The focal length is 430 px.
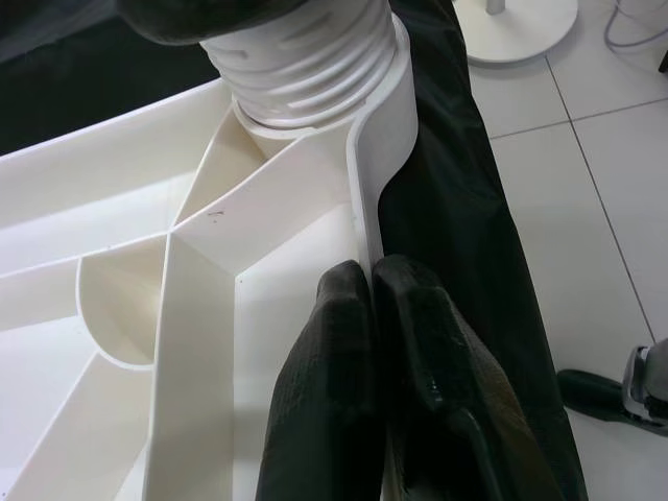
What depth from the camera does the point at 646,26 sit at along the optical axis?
2.841 ft

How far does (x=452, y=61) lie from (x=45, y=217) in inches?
7.57

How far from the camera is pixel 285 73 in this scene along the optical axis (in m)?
0.097

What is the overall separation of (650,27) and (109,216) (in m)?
1.082

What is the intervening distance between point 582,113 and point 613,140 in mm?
79

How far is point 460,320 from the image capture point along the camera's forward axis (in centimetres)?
7.0

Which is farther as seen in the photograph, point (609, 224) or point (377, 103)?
point (609, 224)

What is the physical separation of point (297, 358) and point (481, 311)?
6.7 centimetres

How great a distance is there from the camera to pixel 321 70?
0.103 metres

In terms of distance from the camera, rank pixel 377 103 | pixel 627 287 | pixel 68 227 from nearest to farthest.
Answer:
pixel 377 103 → pixel 68 227 → pixel 627 287

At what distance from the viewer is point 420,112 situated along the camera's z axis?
145mm

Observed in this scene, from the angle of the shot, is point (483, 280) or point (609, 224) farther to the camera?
point (609, 224)

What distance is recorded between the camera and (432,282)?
76 mm

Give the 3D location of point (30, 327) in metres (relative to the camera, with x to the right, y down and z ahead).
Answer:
(-0.127, 0.031, 0.175)

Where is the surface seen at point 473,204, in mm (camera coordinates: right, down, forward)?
(41, -14, 132)

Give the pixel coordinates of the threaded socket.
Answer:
(308, 67)

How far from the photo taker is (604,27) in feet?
2.919

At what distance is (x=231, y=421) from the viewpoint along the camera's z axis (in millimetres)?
125
